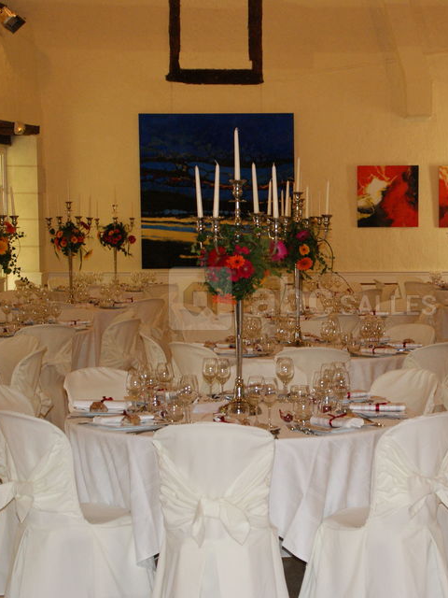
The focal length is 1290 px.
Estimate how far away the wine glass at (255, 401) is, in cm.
538.1
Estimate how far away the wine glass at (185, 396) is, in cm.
572.4
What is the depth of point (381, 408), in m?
5.851
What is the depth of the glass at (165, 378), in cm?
630.2
